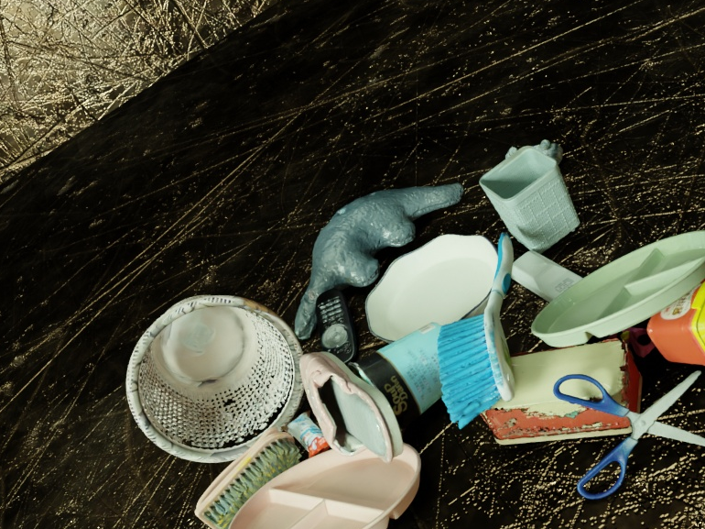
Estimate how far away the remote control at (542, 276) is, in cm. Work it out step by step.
Opposite edges: (514, 261), (566, 290)
Actual size parallel to the image plane ≈ 7.8 cm
Size in the image = √((566 − 514)² + (290 − 261)²) = 60 px
Focal length ≈ 840 px
Distance = focal length × actual size / size in the image = 840 × 7.8 / 60 = 109.2 cm
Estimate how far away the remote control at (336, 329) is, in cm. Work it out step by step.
Opposite edges: (329, 290), (343, 361)
Actual size parallel to the image plane ≈ 10.5 cm
Size in the image = √((343 − 329)² + (361 − 290)²) = 72 px
Distance = focal length × actual size / size in the image = 840 × 10.5 / 72 = 122.5 cm
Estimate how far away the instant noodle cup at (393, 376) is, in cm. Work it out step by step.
Opposite edges: (368, 382), (439, 325)
Actual size parallel to the image plane ≈ 11.2 cm
Size in the image = √((439 − 368)² + (382 − 325)²) = 91 px
Distance = focal length × actual size / size in the image = 840 × 11.2 / 91 = 103.4 cm
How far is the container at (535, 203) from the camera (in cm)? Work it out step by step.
Opposite edges: (509, 149), (565, 236)
Actual size parallel to the image plane ≈ 14.3 cm
Size in the image = √((565 − 509)² + (236 − 149)²) = 103 px
Distance = focal length × actual size / size in the image = 840 × 14.3 / 103 = 116.6 cm
